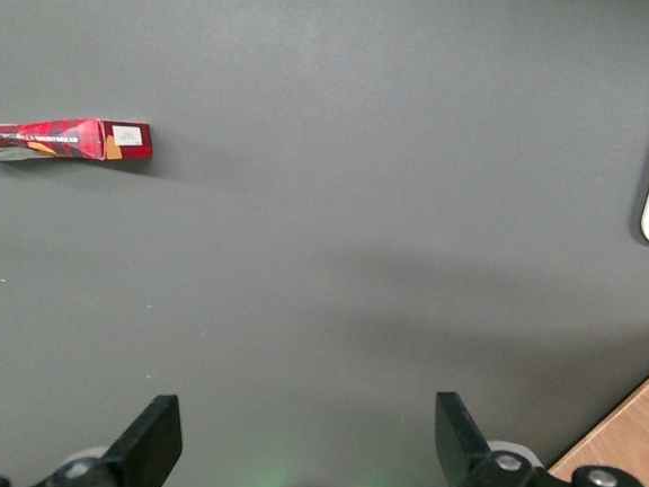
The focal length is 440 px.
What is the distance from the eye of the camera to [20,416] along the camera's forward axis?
0.677m

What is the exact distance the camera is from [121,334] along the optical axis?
2.049ft

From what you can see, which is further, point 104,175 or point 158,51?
point 104,175

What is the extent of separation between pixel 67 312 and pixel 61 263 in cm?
7.4

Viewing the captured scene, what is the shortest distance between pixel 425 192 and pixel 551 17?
0.230 metres

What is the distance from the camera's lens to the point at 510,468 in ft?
0.320

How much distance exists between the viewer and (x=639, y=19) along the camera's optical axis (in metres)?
0.467

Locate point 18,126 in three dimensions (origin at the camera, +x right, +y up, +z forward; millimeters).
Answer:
(-308, 117, 450)

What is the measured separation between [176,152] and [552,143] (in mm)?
454

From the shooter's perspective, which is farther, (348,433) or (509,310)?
(348,433)

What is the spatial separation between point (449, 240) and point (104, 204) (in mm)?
448

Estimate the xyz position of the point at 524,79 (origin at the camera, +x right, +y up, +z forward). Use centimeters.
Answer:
(22.7, 18.6, 49.2)

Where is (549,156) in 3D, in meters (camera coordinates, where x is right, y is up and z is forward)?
(0.265, 0.103, 0.509)

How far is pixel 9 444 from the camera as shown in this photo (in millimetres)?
693

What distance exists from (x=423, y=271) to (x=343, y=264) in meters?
0.103

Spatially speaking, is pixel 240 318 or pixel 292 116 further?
pixel 240 318

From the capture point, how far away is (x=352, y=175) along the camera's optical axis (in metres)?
0.538

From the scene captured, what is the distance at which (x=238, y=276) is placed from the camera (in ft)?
1.919

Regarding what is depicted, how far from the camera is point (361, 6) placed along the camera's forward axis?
49.1 centimetres

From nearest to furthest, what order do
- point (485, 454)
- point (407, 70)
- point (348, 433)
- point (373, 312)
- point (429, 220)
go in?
point (485, 454) < point (407, 70) < point (429, 220) < point (373, 312) < point (348, 433)

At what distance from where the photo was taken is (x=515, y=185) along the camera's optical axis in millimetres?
520

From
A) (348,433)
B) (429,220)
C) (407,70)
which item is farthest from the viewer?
(348,433)

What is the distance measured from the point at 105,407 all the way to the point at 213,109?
470mm
